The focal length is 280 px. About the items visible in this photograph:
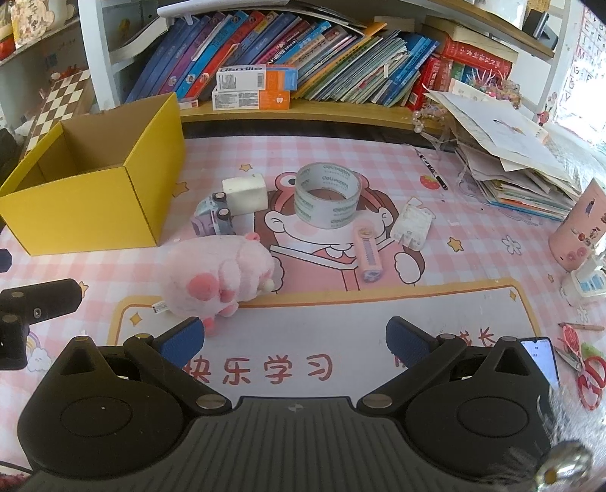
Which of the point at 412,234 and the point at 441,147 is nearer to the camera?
the point at 412,234

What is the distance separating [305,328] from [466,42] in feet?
2.063

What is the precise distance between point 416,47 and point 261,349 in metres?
0.608

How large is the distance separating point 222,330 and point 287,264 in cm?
10.1

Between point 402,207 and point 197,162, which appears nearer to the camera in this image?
point 402,207

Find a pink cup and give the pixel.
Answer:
(580,235)

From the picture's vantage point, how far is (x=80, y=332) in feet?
0.762

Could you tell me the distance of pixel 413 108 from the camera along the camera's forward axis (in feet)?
1.731

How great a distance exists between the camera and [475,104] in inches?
15.62

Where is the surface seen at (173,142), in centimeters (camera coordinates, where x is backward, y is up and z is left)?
(-36.7, 16.1, 17.7)

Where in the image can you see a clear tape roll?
(328, 195)

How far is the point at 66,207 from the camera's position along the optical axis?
0.793 feet

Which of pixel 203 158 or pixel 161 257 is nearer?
pixel 161 257

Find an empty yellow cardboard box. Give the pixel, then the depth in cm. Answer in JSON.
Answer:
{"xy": [95, 204], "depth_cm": 24.8}

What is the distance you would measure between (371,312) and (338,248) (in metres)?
0.088

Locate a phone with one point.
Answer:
(542,360)

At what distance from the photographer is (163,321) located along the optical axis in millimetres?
254

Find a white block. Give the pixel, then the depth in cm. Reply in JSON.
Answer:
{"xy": [246, 195], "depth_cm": 33.1}

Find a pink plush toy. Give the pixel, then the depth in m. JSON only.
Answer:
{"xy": [218, 280], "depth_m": 0.209}

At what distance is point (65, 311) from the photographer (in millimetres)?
111

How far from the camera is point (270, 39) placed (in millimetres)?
414

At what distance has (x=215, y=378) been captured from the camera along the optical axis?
0.738 feet

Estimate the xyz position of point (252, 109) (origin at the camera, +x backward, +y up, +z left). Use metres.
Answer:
(-0.474, 0.266, 0.078)
